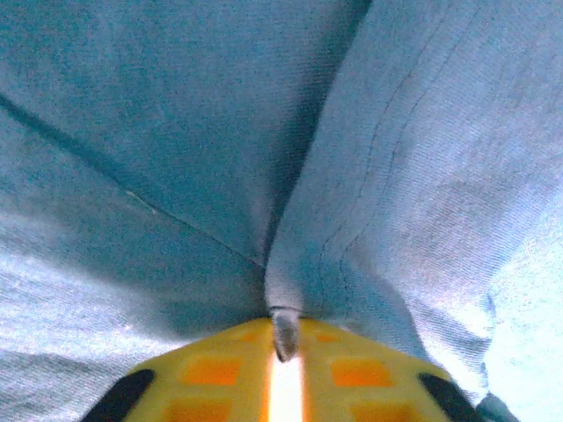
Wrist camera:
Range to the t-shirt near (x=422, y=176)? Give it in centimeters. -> 8.2 cm
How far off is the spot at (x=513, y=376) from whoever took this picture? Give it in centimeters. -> 15.7 cm
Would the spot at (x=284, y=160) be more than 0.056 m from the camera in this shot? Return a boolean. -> True
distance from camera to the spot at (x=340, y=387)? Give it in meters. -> 0.060 m
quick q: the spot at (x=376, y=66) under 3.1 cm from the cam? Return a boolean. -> False
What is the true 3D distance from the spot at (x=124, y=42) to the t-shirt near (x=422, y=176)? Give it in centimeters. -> 6.8 cm
